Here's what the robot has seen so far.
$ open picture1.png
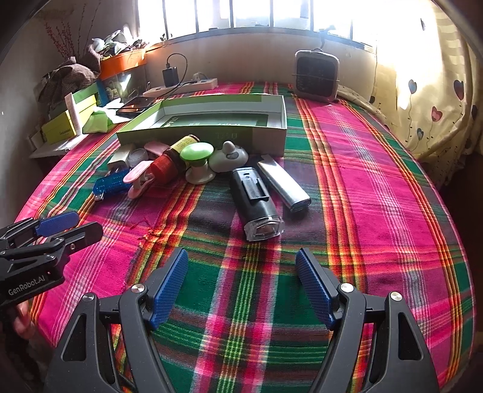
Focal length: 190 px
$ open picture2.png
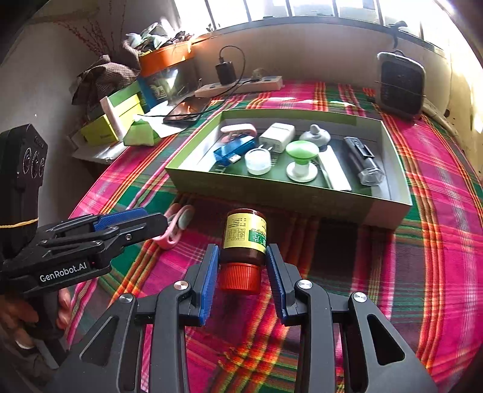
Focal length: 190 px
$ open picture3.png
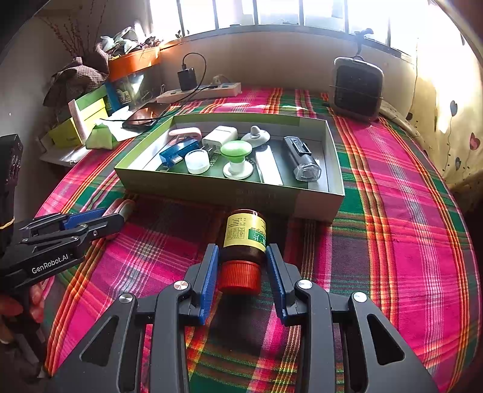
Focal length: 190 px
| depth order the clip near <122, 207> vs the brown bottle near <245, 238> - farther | The clip |
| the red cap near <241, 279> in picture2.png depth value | 10.4 cm |
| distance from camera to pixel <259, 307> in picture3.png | 11.4 cm |
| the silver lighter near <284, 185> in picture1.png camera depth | 16.3 cm |
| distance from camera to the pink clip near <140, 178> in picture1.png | 17.9 cm |
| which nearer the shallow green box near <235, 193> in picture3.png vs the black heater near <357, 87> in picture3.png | The shallow green box |
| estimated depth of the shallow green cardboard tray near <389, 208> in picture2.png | 11.2 cm |
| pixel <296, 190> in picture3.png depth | 13.7 cm |
